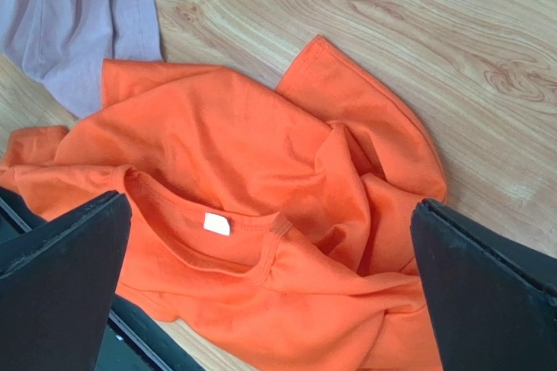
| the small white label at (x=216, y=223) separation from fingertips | 289 millimeters |
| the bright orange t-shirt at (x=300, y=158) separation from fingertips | 271 millimeters |
